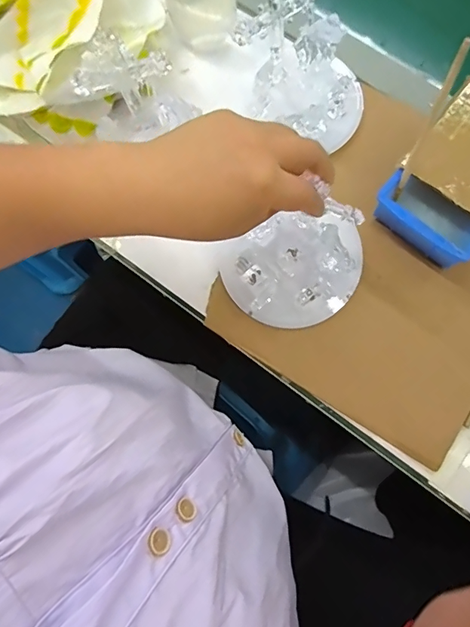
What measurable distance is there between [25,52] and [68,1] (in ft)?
0.21

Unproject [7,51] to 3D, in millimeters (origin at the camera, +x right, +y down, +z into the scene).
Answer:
(-217, -253, 437)

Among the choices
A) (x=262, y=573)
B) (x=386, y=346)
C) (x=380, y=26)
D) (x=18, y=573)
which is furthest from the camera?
(x=380, y=26)

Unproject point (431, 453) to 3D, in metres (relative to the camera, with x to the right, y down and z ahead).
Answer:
(0.172, 0.122, 0.376)

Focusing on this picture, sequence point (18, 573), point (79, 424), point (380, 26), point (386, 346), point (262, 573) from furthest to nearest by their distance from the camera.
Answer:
point (380, 26) → point (386, 346) → point (262, 573) → point (79, 424) → point (18, 573)

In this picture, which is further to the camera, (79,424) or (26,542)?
(79,424)

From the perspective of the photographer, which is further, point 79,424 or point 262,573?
point 262,573

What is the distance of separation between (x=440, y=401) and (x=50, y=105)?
1.413ft

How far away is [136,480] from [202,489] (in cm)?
4.8

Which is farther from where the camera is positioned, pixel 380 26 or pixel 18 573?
pixel 380 26

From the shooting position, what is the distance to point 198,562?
247mm

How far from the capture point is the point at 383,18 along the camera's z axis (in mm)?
639

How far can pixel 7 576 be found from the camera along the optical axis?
0.659ft

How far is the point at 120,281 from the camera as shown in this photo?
29.24 inches

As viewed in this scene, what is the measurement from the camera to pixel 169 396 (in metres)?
0.34

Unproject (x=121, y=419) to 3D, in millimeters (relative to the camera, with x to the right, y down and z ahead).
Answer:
(-65, 62, 271)

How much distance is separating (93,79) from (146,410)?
273 millimetres

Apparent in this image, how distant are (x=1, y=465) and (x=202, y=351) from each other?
0.63 meters

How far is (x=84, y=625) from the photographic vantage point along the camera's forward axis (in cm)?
20.3

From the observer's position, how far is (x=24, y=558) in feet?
0.68

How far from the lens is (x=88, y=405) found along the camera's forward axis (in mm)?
268

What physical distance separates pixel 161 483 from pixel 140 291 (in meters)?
0.53

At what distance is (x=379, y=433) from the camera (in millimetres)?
379
